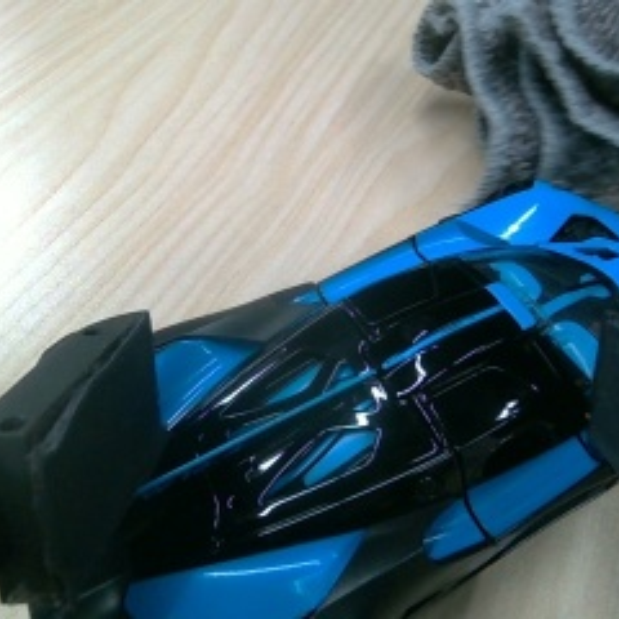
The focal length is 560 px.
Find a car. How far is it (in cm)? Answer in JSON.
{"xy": [375, 395], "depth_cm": 9.9}
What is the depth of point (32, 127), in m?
0.191
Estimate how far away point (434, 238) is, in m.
0.128
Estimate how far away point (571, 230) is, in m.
0.132
